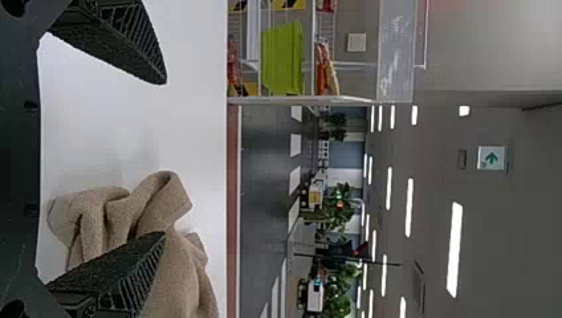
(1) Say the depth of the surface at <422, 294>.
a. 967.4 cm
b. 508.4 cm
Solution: b
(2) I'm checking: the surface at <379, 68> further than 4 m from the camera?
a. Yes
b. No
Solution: b
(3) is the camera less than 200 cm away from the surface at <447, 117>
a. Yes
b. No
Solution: b
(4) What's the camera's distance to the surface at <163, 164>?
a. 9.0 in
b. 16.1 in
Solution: b
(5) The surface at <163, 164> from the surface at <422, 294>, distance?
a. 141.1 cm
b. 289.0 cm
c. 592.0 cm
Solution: c
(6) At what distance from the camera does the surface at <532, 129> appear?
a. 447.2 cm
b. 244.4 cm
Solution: b
